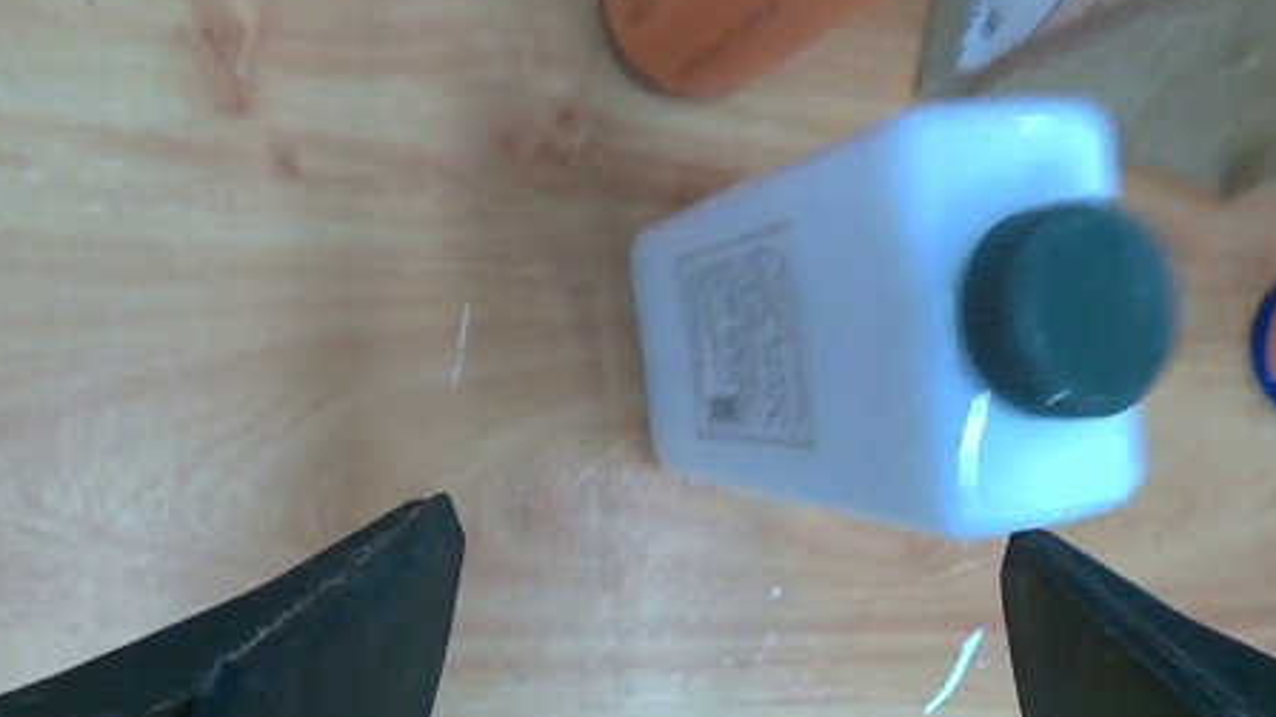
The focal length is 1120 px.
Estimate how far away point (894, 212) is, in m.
0.189
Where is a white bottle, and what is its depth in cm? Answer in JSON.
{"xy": [846, 367], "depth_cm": 21.2}
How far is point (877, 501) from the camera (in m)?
0.209
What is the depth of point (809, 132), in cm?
35.4
